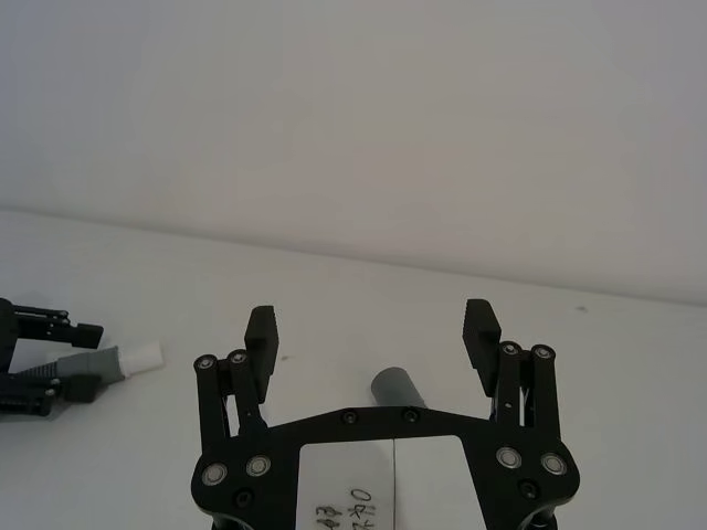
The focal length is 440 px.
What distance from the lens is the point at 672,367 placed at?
0.337m

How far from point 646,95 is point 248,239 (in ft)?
1.293

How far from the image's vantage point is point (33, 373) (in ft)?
0.901

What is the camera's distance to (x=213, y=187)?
1.524 ft

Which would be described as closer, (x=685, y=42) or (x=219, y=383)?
(x=219, y=383)

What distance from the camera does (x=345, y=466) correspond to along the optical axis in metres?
0.104

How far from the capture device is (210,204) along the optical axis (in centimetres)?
47.7

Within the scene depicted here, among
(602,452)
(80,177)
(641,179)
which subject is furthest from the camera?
(80,177)

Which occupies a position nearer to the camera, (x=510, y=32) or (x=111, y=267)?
(x=510, y=32)

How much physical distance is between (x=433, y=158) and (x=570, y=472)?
32.5 cm

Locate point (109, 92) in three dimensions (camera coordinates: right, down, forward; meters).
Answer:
(-0.244, -0.172, 0.427)

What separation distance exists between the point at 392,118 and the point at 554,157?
14.2 cm

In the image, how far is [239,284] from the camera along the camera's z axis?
402mm

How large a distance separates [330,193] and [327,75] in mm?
111

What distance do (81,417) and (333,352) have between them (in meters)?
0.172

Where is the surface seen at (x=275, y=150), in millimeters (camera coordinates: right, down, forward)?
(-78, -112, 425)

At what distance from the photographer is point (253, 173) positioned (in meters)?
0.444

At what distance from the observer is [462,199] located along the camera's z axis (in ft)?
1.335

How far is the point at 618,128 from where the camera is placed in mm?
348

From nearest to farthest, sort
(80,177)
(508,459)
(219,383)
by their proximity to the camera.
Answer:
(508,459) < (219,383) < (80,177)

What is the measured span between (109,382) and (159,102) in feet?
0.901

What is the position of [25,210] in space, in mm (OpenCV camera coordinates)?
(-409, -68, 532)
